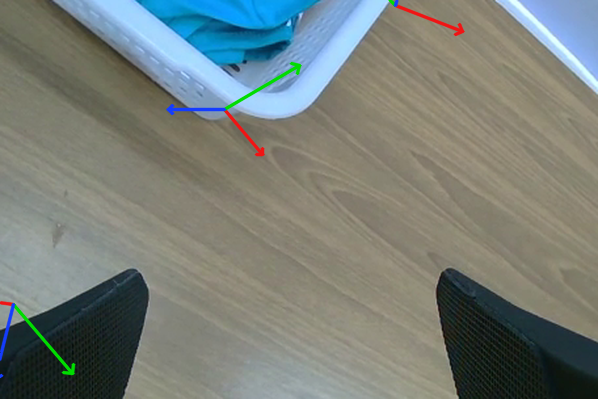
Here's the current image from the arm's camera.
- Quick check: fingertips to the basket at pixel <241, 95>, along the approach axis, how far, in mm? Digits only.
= 131
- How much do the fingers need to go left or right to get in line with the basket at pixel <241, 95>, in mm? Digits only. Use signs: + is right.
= -28
